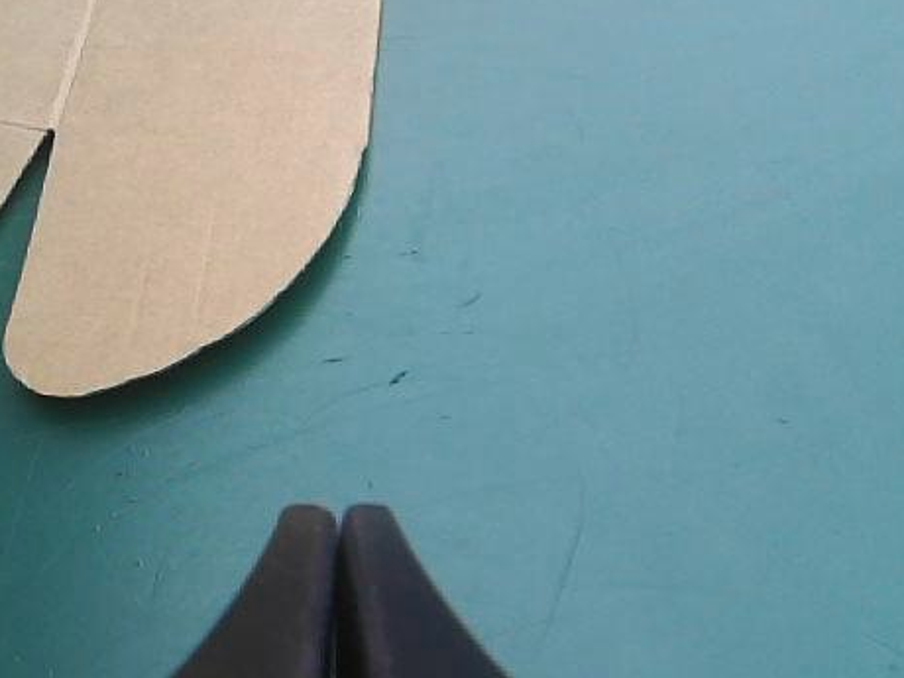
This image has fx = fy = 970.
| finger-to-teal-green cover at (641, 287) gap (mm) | 170 |
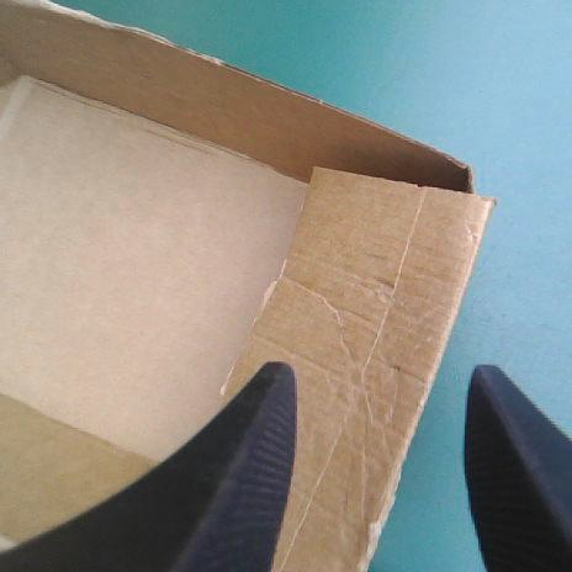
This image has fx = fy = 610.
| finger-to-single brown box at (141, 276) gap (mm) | 252 |
